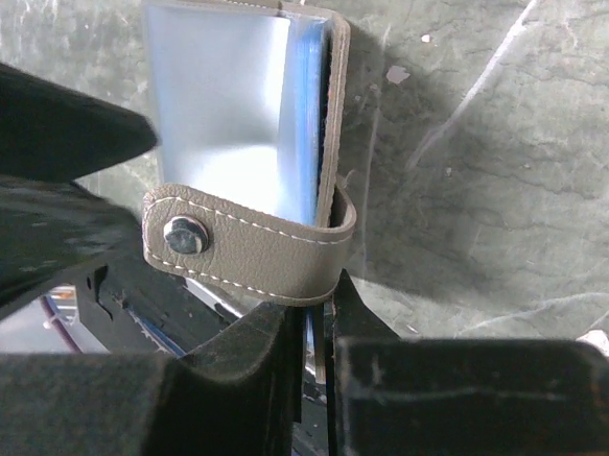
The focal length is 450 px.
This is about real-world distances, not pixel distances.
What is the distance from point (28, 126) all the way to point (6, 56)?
1.045 ft

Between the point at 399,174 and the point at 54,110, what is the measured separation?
0.394ft

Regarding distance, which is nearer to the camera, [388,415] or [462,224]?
[388,415]

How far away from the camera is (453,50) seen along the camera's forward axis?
139mm

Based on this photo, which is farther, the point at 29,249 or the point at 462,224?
the point at 462,224

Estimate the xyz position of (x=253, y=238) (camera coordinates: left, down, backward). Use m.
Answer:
(0.011, 0.002, -0.098)

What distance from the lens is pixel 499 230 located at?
0.142m

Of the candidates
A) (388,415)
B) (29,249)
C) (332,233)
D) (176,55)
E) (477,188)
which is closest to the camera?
(388,415)

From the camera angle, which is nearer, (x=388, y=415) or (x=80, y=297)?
(x=388, y=415)

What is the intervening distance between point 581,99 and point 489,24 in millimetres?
35

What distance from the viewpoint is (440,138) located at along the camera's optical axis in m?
0.149

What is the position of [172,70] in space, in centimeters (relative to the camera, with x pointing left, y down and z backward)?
(5.1, -6.1, -17.9)

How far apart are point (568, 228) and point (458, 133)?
45mm

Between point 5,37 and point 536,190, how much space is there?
441mm

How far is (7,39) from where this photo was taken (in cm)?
39.4

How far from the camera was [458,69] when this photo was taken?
13.9 centimetres

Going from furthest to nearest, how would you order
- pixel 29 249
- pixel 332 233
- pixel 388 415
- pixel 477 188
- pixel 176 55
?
pixel 176 55 → pixel 477 188 → pixel 29 249 → pixel 332 233 → pixel 388 415

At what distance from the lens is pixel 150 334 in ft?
1.056

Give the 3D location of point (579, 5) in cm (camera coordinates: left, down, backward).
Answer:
(-7.3, -5.9, -11.3)

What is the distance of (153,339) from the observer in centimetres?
32.1

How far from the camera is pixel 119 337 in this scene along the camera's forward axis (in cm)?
36.3

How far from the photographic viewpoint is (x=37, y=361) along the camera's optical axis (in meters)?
0.035
